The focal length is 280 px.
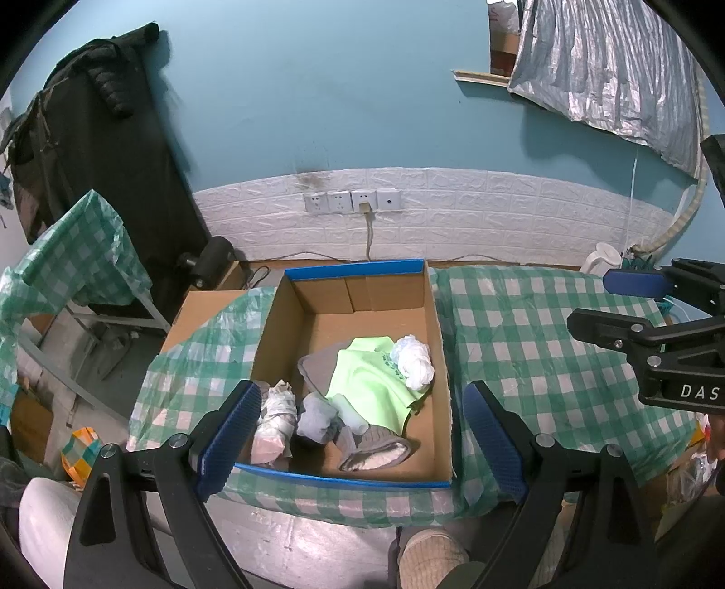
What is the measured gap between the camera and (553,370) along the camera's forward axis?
0.376 metres

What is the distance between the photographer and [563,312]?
0.440 m

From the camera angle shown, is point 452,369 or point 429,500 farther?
point 452,369

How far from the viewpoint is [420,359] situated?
0.344 metres

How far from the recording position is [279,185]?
887 millimetres

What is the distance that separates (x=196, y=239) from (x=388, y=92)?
0.921 metres

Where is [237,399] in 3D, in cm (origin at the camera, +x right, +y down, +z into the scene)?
(-4.6, 3.5, 9.3)

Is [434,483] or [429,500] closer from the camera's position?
[434,483]

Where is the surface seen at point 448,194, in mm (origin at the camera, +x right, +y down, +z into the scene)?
(288, -363, 829)

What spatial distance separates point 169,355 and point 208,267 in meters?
0.600

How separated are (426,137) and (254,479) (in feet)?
2.947

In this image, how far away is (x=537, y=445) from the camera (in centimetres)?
6.5

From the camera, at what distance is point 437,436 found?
0.305m

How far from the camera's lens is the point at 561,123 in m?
0.535

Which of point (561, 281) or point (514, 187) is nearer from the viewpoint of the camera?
point (561, 281)

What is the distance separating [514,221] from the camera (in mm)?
851

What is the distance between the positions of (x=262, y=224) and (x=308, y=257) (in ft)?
0.777
